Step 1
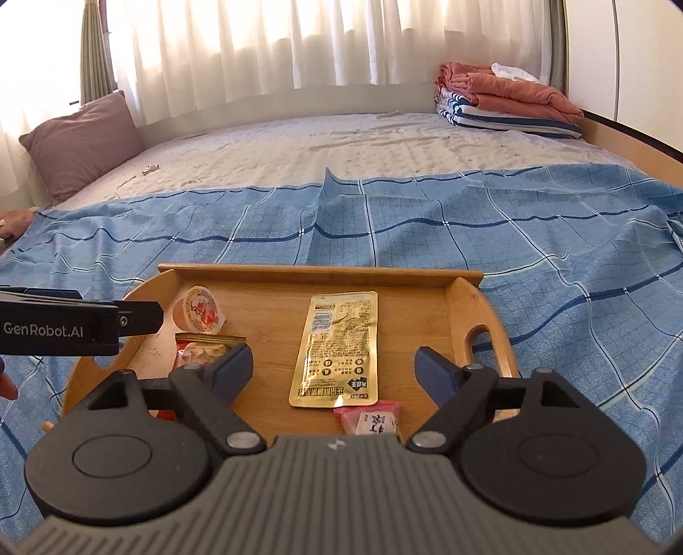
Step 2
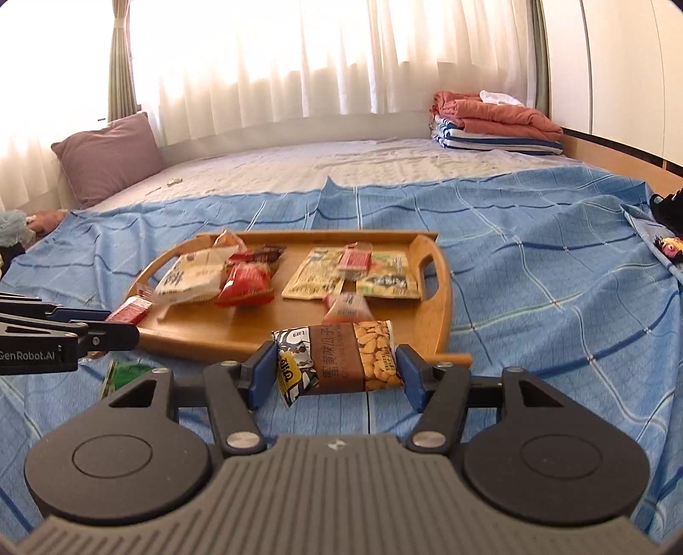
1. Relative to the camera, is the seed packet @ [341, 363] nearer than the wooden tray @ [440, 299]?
yes
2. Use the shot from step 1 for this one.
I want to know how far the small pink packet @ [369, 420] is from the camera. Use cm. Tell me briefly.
Close to 18.3 cm.
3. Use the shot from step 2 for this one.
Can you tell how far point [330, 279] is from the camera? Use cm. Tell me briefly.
I'd estimate 36.1 cm.
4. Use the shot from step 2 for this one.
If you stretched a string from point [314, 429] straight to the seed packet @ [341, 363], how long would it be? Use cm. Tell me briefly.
11.1 cm or so.
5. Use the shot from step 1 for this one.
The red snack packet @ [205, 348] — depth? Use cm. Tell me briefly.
It's 22.5 cm away.
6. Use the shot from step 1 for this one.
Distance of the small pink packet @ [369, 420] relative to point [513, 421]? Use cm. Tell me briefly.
They're about 14.0 cm apart.
